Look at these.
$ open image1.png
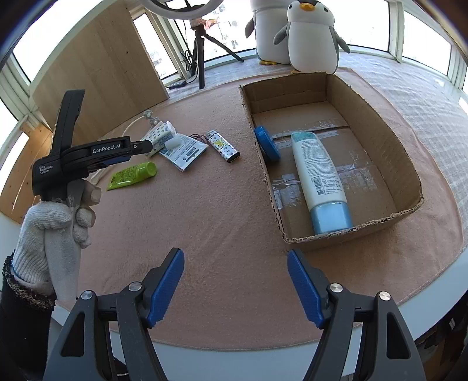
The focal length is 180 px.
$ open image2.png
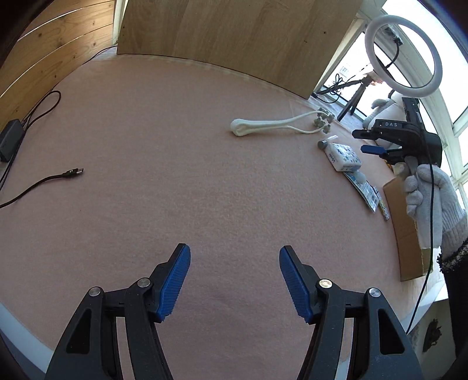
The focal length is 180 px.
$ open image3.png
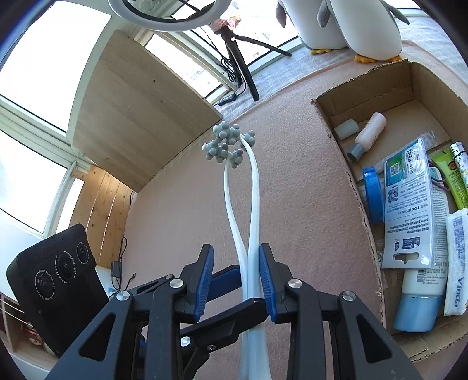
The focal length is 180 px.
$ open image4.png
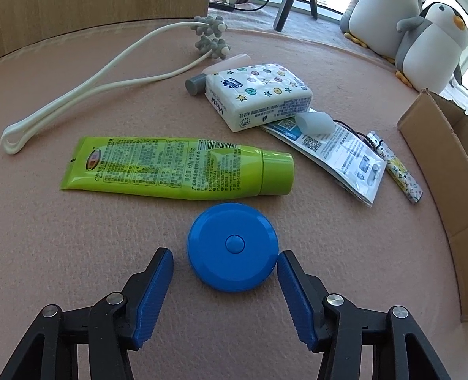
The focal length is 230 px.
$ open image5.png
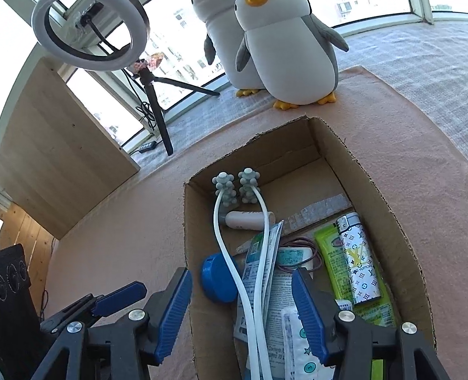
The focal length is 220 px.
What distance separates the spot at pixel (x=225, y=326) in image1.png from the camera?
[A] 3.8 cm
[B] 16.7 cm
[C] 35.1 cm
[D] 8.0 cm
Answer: [B] 16.7 cm
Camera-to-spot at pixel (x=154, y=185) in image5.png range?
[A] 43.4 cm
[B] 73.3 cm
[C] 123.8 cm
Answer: [A] 43.4 cm
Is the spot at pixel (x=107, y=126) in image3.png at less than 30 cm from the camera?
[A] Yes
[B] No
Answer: [B] No
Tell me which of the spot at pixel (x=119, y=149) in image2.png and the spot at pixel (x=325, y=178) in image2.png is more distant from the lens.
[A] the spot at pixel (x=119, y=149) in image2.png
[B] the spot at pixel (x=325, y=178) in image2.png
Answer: [B] the spot at pixel (x=325, y=178) in image2.png
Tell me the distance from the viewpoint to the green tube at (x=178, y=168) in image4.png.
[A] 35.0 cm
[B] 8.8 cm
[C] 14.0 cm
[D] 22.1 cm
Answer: [C] 14.0 cm
